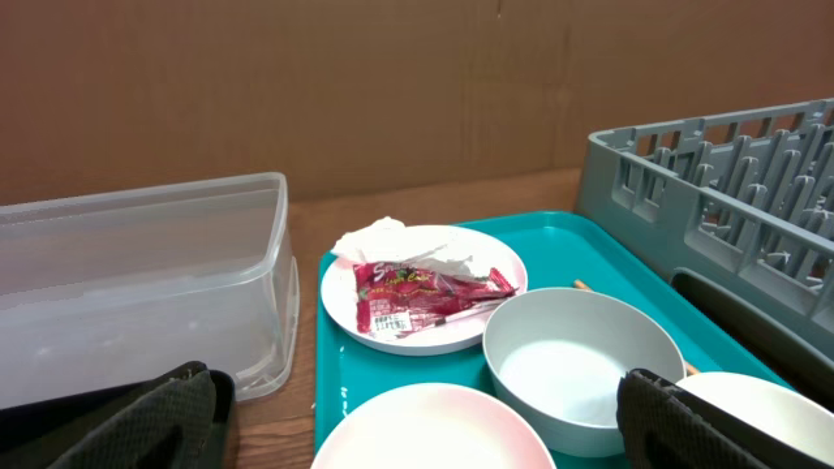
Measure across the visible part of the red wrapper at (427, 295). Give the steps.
Physical size ~ 12.6 cm
Edges: (360, 298), (513, 292)
Apparent size = sqrt((513 - 360)**2 + (298 - 292)**2) = 153 px
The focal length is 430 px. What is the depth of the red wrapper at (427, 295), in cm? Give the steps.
Depth = focal length * physical size / apparent size = 430 * 12.6 / 153 = 35.4 cm
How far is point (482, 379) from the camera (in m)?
0.307
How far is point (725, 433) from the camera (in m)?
0.065
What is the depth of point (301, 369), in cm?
33.3
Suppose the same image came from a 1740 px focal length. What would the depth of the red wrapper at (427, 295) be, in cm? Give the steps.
Depth = focal length * physical size / apparent size = 1740 * 12.6 / 153 = 143.3 cm
